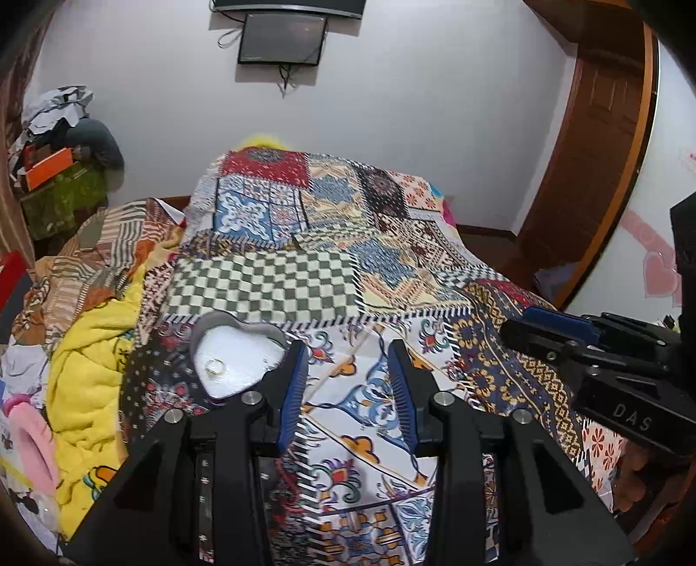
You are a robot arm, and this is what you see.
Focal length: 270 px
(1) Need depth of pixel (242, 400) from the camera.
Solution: 77 millimetres from the camera.
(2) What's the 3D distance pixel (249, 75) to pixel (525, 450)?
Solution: About 1496 millimetres, straight-line.
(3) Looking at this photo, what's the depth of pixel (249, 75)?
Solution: Looks like 965 millimetres.
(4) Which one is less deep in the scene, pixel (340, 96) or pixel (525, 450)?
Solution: Pixel (525, 450), it seems.
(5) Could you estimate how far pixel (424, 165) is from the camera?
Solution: 1554 millimetres from the camera.
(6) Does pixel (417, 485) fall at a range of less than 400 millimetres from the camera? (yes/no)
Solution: Yes
